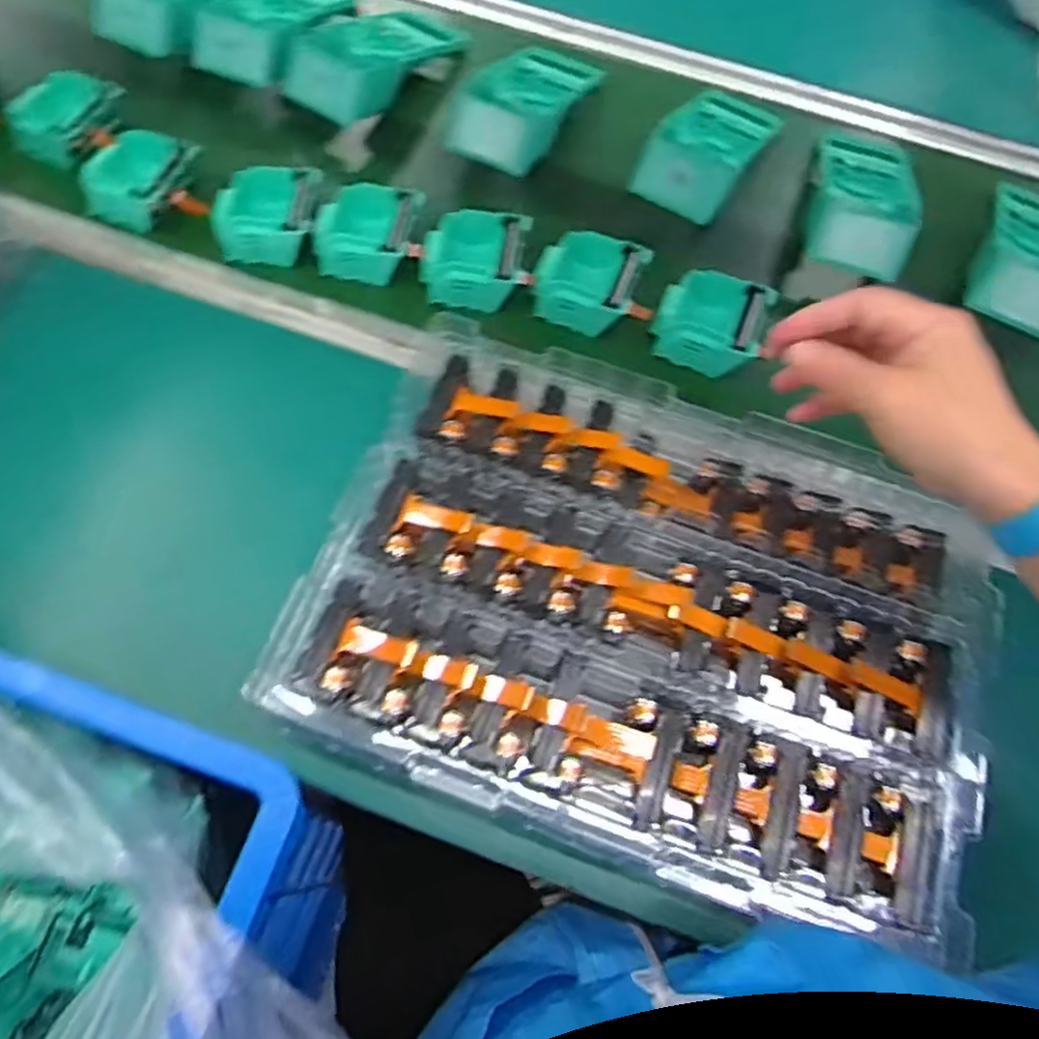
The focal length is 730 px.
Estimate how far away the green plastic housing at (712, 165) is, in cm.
68.3
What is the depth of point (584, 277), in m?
0.583
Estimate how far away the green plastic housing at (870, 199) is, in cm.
67.7
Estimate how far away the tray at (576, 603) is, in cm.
42.9
